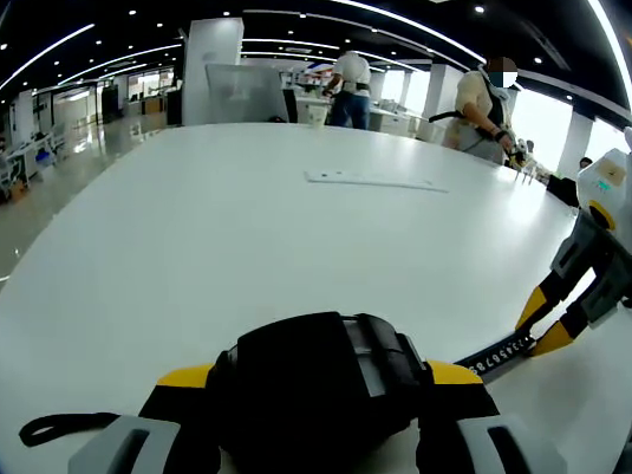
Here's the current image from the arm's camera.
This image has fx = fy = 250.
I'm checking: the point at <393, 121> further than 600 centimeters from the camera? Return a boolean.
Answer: false
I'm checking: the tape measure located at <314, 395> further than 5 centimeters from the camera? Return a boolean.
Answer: true
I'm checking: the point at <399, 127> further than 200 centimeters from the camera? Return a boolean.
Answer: true
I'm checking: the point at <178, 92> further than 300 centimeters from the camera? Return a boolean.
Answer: true
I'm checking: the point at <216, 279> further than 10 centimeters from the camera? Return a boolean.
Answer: true
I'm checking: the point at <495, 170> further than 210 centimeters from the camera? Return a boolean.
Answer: false
